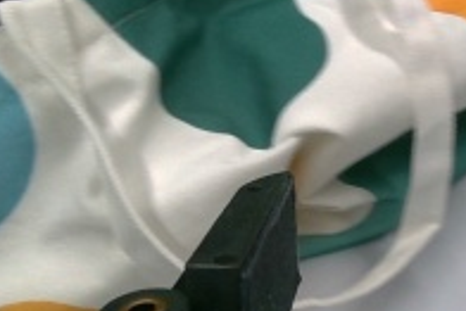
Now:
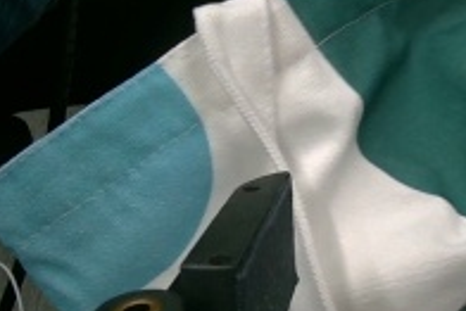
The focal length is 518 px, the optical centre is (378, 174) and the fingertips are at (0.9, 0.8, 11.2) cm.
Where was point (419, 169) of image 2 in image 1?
[216, 118]
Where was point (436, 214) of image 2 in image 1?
[226, 146]
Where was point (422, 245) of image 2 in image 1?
[214, 167]
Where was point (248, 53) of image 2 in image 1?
[49, 36]
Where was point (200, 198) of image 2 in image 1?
[26, 154]
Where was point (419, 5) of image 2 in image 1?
out of view
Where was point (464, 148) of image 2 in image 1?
[252, 99]
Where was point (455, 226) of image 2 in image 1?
[242, 153]
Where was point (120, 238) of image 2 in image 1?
out of view
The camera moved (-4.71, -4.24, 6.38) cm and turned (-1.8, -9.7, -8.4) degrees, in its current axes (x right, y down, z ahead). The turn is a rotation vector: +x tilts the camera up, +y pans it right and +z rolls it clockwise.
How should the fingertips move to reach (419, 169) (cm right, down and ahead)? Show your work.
Match in image 1: (216, 118)
Lens distortion: small
Without the rotation = (216, 118) rotated by (1.8, 9.7, 8.4) degrees = (318, 88)
Parallax in x = 318 - 419 = -101 px
Pixels from centre = 318 - 378 = -60 px
Depth = (focal length × move right - pixels from centre × move ahead) / parallax = (518 × (-4.71) - (-60) × 6.38) / (-101) = (-2439.78 - (-382.8)) / (-101) = -2056.98 / (-101) = 20.4 cm
Right of the camera = (x - centre x) × depth / focal length = (419 - 378) × 20.4 / 518 = 1.6 cm
Down from the camera = (y - centre y) × depth / focal length = (169 - 174) × 20.4 / 518 = -0.2 cm
Offset = (right, down, depth) - fingertips = (1.6, -0.2, 20.4) - (0.9, 0.8, 11.2) = (0.7, -1.0, 9.2) cm
Between the fingers? no
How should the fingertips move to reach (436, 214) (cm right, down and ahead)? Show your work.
Match in image 1: (226, 146)
Lens distortion: small
Without the rotation = (226, 146) rotated by (1.8, 9.7, 8.4) degrees = (324, 116)
Parallax in x = 324 - 436 = -112 px
Pixels from centre = 324 - 378 = -54 px
Depth = (focal length × move right - pixels from centre × move ahead) / parallax = (518 × (-4.71) - (-54) × 6.38) / (-112) = (-2439.78 - (-344.52)) / (-112) = -2095.26 / (-112) = 18.7 cm
Right of the camera = (x - centre x) × depth / focal length = (436 - 378) × 18.7 / 518 = 2.1 cm
Down from the camera = (y - centre y) × depth / focal length = (214 - 174) × 18.7 / 518 = 1.4 cm
Offset = (right, down, depth) - fingertips = (2.1, 1.4, 18.7) - (0.9, 0.8, 11.2) = (1.2, 0.6, 7.5) cm
Between the fingers? no
